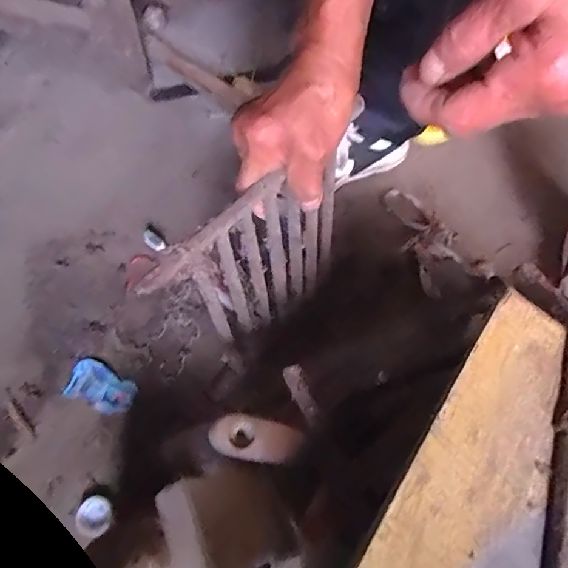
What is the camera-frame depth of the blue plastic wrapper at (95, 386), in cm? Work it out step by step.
Edge pixels: (71, 372), (133, 401)
Real size across the view ≈ 7.3 cm
Apparent size = √((133 − 71)² + (401 − 372)²) = 68 px
Focal length ≈ 450 px
Depth = focal length × real size ÷ apparent size = 450 × 7.3 ÷ 68 = 48.3 cm
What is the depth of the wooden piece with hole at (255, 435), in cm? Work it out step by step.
Edge pixels: (209, 429), (298, 449)
Real size across the view ≈ 6.3 cm
Apparent size = √((298 − 209)² + (449 − 429)²) = 91 px
Depth = focal length × real size ÷ apparent size = 450 × 6.3 ÷ 91 = 31.2 cm
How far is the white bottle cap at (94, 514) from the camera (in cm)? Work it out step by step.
Edge pixels: (94, 495), (94, 538)
Real size across the view ≈ 4.3 cm
Apparent size = 538 − 495 = 43 px
Depth = focal length × real size ÷ apparent size = 450 × 4.3 ÷ 43 = 45.0 cm
